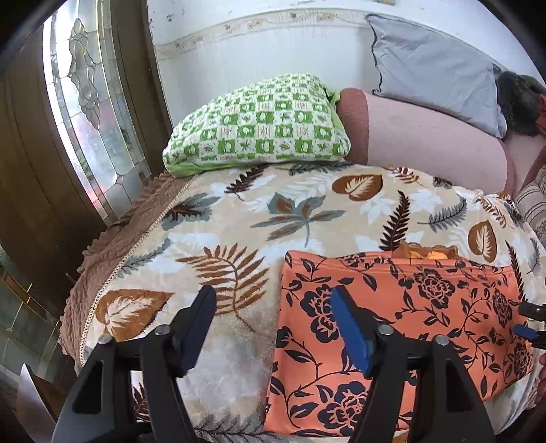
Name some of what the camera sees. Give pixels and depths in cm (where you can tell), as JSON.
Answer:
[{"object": "grey pillow", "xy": [434, 67]}, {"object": "green-and-white checked pillow", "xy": [259, 126], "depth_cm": 47.6}, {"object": "person", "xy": [525, 109]}, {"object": "pink bolster", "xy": [427, 140], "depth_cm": 48.0}, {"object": "leaf-patterned blanket", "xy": [239, 222], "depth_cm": 41.4}, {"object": "glass-panelled door", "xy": [88, 112]}]

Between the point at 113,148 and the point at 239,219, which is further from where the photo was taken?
the point at 113,148

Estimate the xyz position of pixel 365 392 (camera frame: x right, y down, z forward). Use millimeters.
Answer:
(104, 175, 165)

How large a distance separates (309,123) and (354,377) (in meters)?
0.519

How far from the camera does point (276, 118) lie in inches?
18.56

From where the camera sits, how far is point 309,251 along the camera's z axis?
13.65 inches

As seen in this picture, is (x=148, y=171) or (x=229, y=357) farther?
(x=148, y=171)

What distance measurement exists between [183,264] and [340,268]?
10.30 inches

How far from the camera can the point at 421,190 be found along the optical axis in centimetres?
45.5

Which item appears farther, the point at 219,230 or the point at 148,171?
the point at 148,171

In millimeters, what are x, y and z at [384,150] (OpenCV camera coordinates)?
(347, -260, 544)

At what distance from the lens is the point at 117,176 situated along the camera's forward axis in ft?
2.360

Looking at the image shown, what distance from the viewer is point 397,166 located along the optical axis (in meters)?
0.551

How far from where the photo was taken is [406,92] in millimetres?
492

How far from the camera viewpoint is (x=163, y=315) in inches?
10.62

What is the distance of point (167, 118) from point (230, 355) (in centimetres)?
113.1

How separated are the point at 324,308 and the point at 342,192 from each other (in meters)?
0.307

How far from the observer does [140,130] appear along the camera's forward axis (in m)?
0.765
